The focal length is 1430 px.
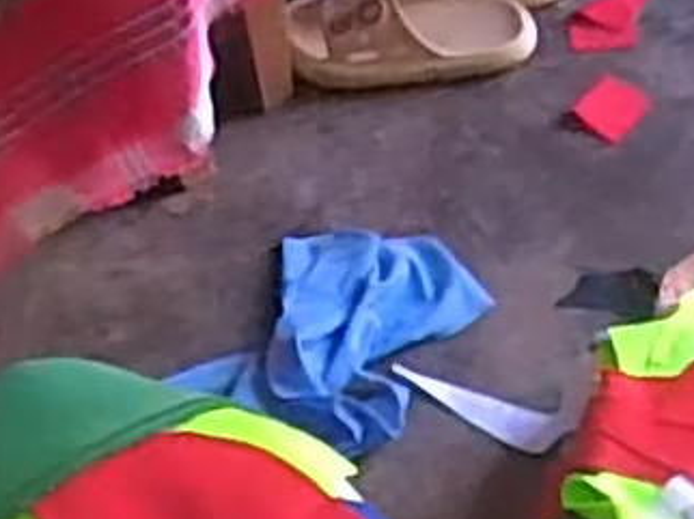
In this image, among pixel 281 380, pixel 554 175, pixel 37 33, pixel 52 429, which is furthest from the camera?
pixel 554 175

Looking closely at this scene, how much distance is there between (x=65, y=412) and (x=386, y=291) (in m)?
0.545

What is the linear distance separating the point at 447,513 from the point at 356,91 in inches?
15.97

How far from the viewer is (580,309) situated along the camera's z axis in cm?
108.4

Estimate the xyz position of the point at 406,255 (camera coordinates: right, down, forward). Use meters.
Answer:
(0.046, -0.004, 1.114)

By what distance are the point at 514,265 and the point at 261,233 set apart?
0.198 meters

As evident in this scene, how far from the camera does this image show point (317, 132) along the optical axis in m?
1.194

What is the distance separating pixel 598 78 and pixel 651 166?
101 millimetres

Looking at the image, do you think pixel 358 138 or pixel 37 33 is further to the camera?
pixel 358 138

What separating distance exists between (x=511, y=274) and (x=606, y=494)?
0.288 metres

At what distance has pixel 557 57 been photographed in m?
1.235

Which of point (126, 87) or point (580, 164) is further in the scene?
point (580, 164)

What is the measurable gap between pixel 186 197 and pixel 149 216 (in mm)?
33

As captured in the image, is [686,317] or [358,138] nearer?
[686,317]

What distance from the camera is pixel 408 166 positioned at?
3.831 feet

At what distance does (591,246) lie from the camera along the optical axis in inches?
44.19

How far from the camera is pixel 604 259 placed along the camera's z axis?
1.113 meters

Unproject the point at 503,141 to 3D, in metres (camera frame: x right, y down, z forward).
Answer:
(0.130, -0.098, 1.185)

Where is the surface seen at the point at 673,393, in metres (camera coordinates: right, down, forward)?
(0.206, 0.084, 0.907)

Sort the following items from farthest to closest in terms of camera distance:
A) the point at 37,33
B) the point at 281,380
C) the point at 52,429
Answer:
the point at 281,380 > the point at 37,33 > the point at 52,429

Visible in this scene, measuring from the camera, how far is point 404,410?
1.029 metres

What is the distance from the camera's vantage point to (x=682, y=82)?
1.210 metres

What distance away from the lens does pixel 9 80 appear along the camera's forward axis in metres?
0.911
